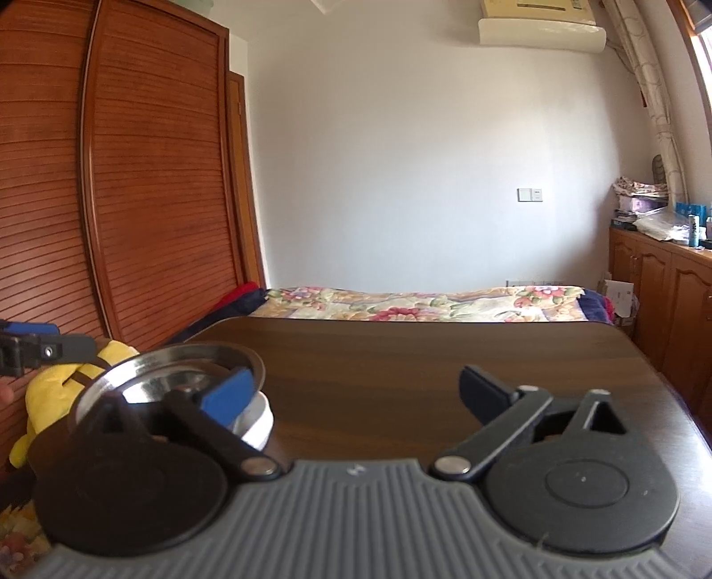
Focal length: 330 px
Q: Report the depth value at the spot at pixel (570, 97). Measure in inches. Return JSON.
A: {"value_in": 58.5}
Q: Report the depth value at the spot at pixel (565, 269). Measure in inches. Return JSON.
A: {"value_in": 71.3}
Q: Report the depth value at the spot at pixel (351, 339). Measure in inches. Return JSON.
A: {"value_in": 17.6}
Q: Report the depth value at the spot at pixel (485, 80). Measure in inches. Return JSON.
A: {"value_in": 64.5}
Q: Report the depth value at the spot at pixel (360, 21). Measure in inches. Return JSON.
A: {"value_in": 67.9}
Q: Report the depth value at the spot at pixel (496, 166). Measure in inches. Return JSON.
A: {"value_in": 70.5}
